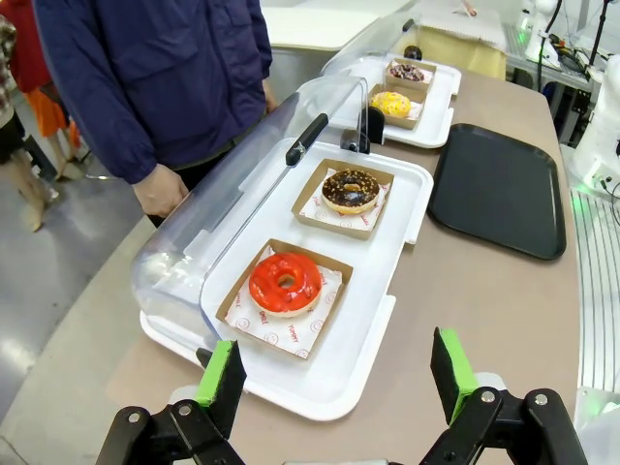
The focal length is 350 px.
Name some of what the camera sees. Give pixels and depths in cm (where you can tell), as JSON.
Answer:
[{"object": "black rectangular plastic tray", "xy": [499, 189], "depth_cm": 60.0}, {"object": "chocolate-glazed donut", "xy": [349, 189], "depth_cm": 56.5}, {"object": "red-glazed ring donut", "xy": [287, 283]}]

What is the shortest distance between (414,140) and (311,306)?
412mm

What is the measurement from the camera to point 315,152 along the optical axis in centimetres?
66.1

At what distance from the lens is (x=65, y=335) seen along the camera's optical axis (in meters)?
1.394

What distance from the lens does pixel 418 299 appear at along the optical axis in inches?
18.13

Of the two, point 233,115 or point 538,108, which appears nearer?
point 233,115

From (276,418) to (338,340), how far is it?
12.4 cm

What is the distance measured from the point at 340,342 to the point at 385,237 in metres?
0.183

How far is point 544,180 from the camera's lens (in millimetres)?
616

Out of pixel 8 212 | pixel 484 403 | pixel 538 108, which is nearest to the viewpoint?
pixel 484 403

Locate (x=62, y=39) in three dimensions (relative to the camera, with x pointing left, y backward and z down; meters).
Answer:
(0.396, -0.395, -0.318)

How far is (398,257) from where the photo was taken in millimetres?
482

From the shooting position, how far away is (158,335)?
1.358 ft

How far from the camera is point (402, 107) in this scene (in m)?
0.731

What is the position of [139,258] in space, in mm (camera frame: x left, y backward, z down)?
(173, -327, 21)

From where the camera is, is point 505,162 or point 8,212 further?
point 8,212

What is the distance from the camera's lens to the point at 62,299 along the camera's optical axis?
1.532 metres

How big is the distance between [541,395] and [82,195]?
2.546 m
